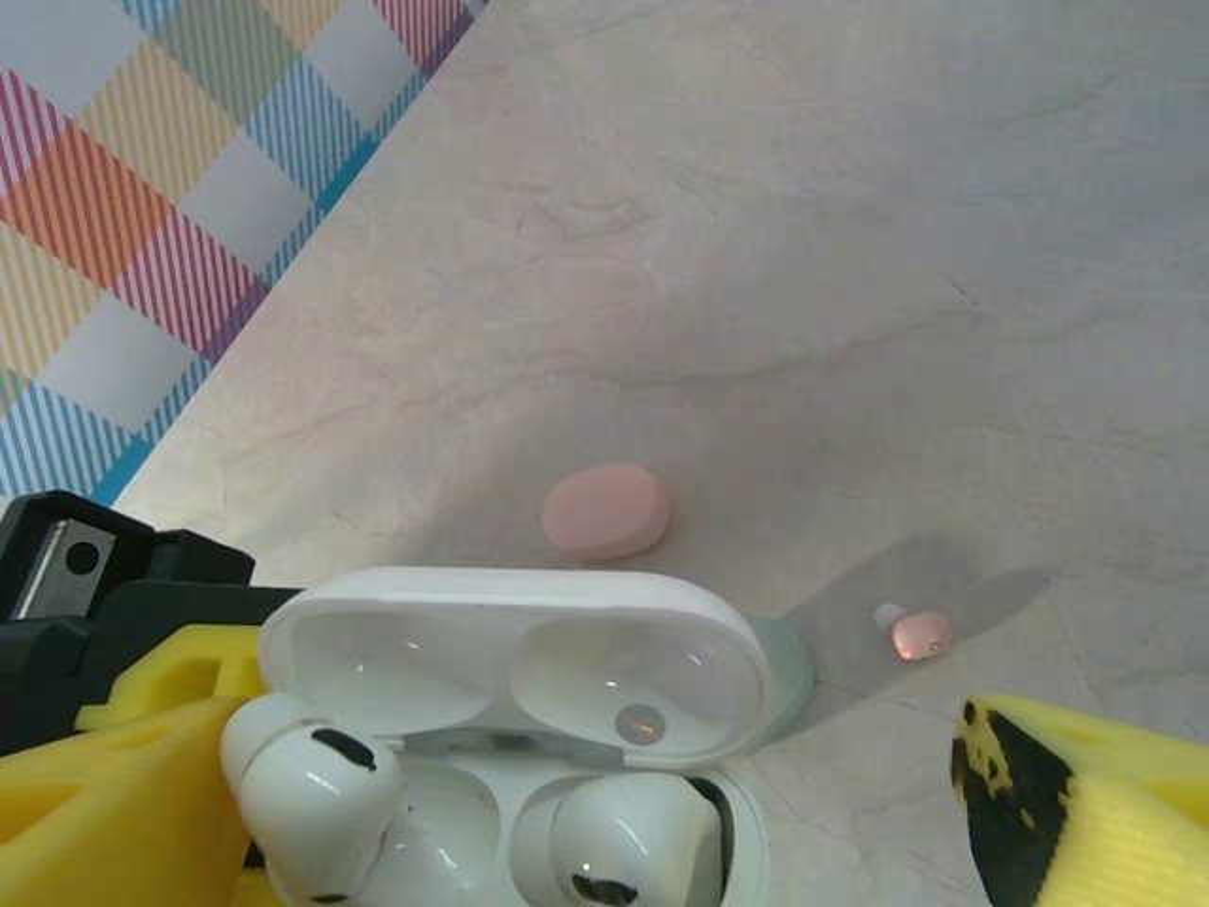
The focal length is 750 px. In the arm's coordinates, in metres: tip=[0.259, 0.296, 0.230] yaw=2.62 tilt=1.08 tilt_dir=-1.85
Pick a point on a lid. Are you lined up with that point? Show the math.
Lid: at (509, 664)
Going straight down, the gripper lands at: (607, 736)
Offset right in the picture ≈ -0.007 m
Offset up in the picture ≈ 0.006 m
Picture right, in the arm's axes = (cos(yaw), sin(yaw)) = (cos(2.62), sin(2.62)) = (-0.867, 0.498)
Picture up, in the arm's axes = (-sin(yaw), cos(yaw)) = (-0.498, -0.867)
Move = offset right × picture right + offset up × picture up = -0.007 × (-0.867, 0.498) + 0.006 × (-0.498, -0.867) = (0.003, -0.009) m
New position = tip + move = (0.259, 0.296) + (0.003, -0.009) = (0.262, 0.287) m
Length of the move = √(0.003² + (-0.009)²) = 0.009 m
Lined up (within 0.02 m)? 0.009 < 0.02, so yes
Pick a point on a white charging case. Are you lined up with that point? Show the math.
White charging case: at (475, 824)
Going straight down, the gripper lands at: (607, 736)
Offset right in the picture ≈ -0.014 m
Offset up in the picture ≈ -0.010 m
Picture right, in the arm's axes = (cos(yaw), sin(yaw)) = (cos(2.62), sin(2.62)) = (-0.867, 0.498)
Picture up, in the arm's axes = (-sin(yaw), cos(yaw)) = (-0.498, -0.867)
Move = offset right × picture right + offset up × picture up = -0.014 × (-0.867, 0.498) + (-0.010) × (-0.498, -0.867) = (0.017, 0.002) m
New position = tip + move = (0.259, 0.296) + (0.017, 0.002) = (0.276, 0.298) m
Length of the move = √(0.017² + 0.002²) = 0.017 m
Lined up (within 0.02 m)? 0.017 < 0.02, so yes
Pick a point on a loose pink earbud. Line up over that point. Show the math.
Loose pink earbud: at (919, 635)
Going straight down, the gripper lands at: (607, 736)
Offset right in the picture ≈ 0.038 m
Offset up in the picture ≈ 0.070 m
Picture right, in the arm's axes = (cos(yaw), sin(yaw)) = (cos(2.62), sin(2.62)) = (-0.867, 0.498)
Picture up, in the arm's axes = (-sin(yaw), cos(yaw)) = (-0.498, -0.867)
Move = offset right × picture right + offset up × picture up = 0.038 × (-0.867, 0.498) + 0.070 × (-0.498, -0.867) = (-0.068, -0.042) m
New position = tip + move = (0.259, 0.296) + (-0.068, -0.042) = (0.191, 0.254) m
Length of the move = √((-0.068)² + (-0.042)²) = 0.080 m
Already lined up (within 0.02 m)? 0.080 ≥ 0.02, so no
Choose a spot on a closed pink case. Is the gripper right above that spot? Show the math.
Closed pink case: at (605, 513)
Going straight down, the gripper lands at: (607, 736)
Offset right in the picture ≈ -0.082 m
Offset up in the picture ≈ 0.142 m
Picture right, in the arm's axes = (cos(yaw), sin(yaw)) = (cos(2.62), sin(2.62)) = (-0.867, 0.498)
Picture up, in the arm's axes = (-sin(yaw), cos(yaw)) = (-0.498, -0.867)
Move = offset right × picture right + offset up × picture up = -0.082 × (-0.867, 0.498) + 0.142 × (-0.498, -0.867) = (0.000, -0.164) m
New position = tip + move = (0.259, 0.296) + (0.000, -0.164) = (0.259, 0.132) m
Length of the move = √(0.000² + (-0.164)²) = 0.164 m
Lined up (within 0.02 m)? 0.164 ≥ 0.02, so no
